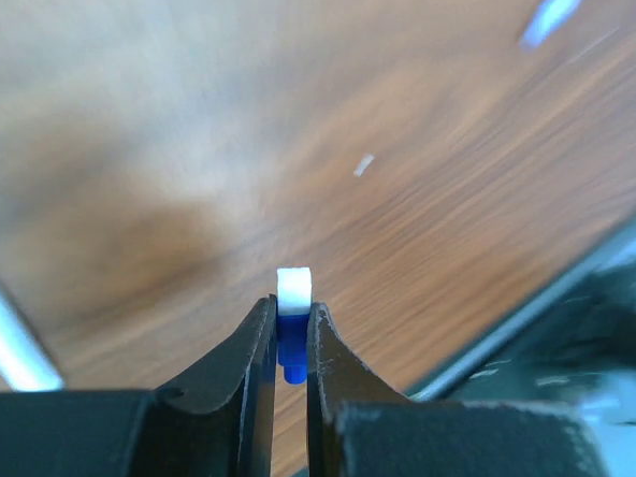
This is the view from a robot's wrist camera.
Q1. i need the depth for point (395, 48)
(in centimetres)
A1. 21.3

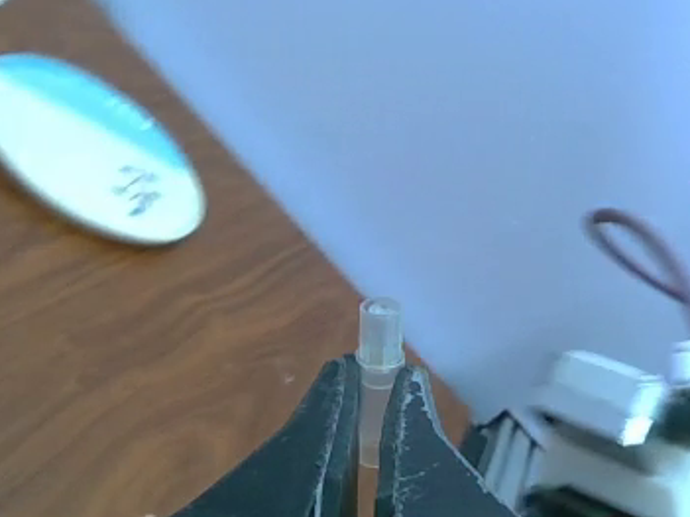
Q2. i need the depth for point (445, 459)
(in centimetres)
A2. 9.5

